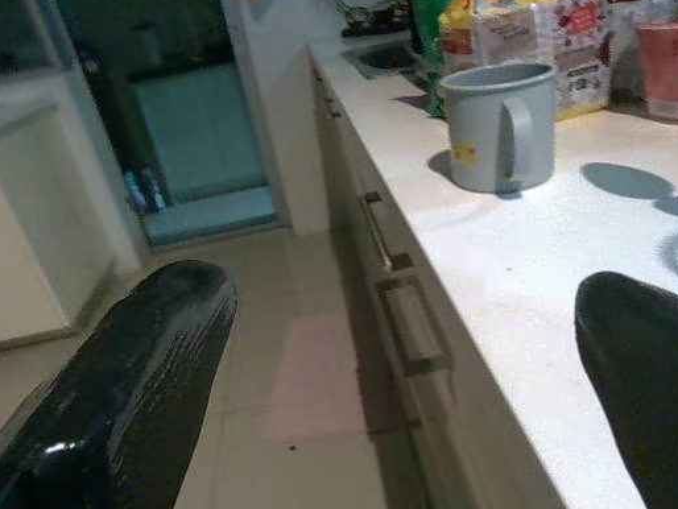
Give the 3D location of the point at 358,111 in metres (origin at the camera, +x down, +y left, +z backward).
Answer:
(-0.190, -0.026, -0.715)

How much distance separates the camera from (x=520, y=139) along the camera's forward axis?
0.361m

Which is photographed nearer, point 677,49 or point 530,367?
point 530,367

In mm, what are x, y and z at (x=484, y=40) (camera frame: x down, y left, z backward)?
(-191, -130, -472)

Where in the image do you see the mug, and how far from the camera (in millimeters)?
[501,127], 363 millimeters

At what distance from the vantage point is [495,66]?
0.416 meters

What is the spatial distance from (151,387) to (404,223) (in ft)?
1.123

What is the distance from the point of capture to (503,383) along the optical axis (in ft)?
0.725

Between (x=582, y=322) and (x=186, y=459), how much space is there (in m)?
0.071

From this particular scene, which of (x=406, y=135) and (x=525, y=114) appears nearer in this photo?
(x=525, y=114)

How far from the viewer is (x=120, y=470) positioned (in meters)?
0.062

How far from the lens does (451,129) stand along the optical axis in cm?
40.1

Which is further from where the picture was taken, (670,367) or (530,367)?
(530,367)

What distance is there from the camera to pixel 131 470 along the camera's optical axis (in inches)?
2.55

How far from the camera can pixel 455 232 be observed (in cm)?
35.2

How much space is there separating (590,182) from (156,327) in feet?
1.218

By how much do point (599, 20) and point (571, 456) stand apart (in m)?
0.443

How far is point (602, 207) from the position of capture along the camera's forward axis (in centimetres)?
33.8
